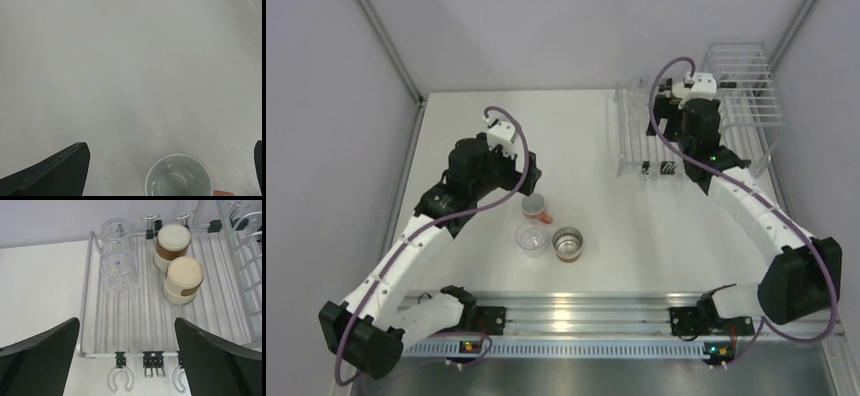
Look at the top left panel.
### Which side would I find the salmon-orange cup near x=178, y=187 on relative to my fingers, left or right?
Right.

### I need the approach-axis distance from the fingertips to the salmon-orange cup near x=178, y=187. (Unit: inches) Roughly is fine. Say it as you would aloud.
Three inches.

